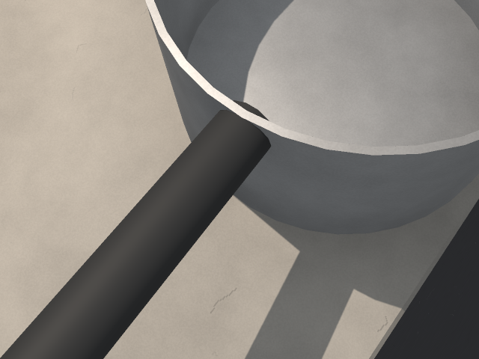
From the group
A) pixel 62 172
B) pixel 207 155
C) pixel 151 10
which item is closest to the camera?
pixel 207 155

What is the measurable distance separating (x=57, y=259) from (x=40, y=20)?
137 millimetres

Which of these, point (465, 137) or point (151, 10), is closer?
point (465, 137)

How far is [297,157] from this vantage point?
20.6 cm

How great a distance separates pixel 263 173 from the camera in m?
0.235

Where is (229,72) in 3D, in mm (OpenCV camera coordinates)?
(-5, -55, 311)

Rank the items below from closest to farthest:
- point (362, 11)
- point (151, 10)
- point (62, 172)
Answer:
1. point (151, 10)
2. point (62, 172)
3. point (362, 11)

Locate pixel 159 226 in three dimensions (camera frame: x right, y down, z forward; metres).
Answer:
(-0.023, 0.014, 0.176)

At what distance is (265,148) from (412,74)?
0.137 meters

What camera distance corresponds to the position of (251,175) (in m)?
0.244

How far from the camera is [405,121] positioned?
29.7cm

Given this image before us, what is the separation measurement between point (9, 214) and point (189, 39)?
12.6 centimetres

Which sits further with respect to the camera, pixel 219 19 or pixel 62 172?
pixel 219 19

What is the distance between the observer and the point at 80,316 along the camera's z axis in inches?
6.32

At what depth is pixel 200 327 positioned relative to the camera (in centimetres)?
26.6

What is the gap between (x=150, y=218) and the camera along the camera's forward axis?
177 millimetres

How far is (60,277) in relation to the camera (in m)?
0.277

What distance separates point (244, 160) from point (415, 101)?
0.140 metres

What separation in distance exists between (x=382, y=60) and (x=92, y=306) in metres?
0.209

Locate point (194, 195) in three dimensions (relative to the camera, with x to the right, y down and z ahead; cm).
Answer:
(-1.4, 0.5, 18.3)

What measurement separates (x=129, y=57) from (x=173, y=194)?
0.160 m

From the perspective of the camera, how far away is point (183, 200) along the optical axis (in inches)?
7.13

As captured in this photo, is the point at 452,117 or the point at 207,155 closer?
the point at 207,155
